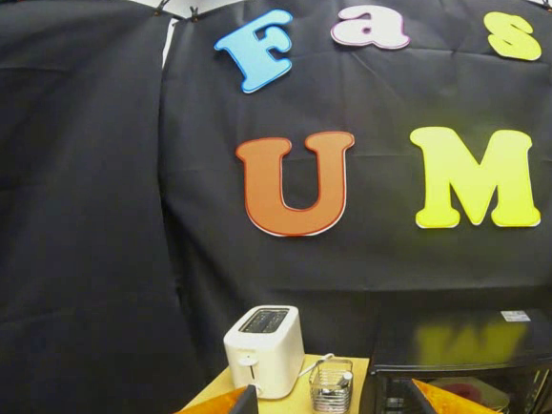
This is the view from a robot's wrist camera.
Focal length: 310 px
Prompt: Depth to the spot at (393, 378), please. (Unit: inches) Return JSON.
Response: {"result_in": 11.3}

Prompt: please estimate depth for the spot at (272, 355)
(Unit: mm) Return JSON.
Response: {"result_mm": 455}

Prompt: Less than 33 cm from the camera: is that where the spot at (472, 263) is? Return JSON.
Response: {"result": false}

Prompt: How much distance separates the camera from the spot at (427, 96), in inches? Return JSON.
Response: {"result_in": 26.3}

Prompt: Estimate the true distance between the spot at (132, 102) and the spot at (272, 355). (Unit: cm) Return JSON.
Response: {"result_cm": 80.0}

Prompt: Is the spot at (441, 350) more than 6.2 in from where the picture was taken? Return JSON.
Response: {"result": true}

